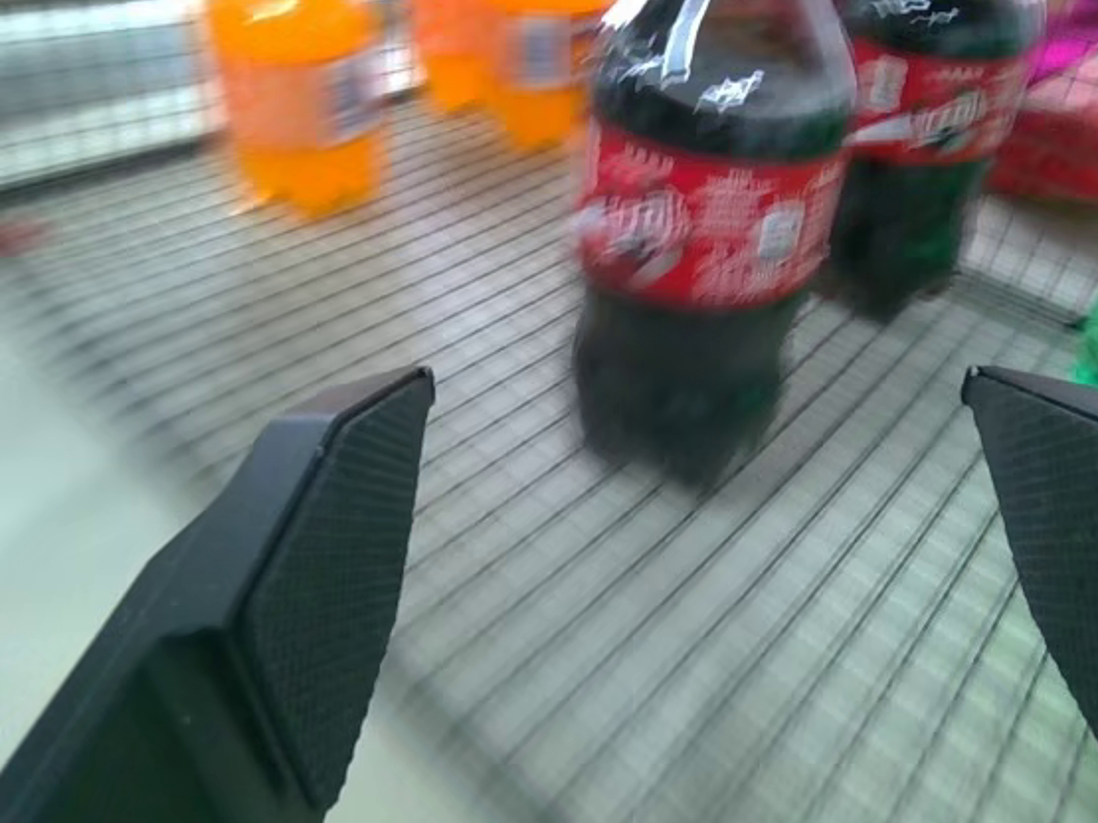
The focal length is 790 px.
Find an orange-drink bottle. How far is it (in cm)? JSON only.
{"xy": [291, 26], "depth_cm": 26.6}
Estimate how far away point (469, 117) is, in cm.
41.0
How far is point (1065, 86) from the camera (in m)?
0.39
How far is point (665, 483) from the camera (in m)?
0.22
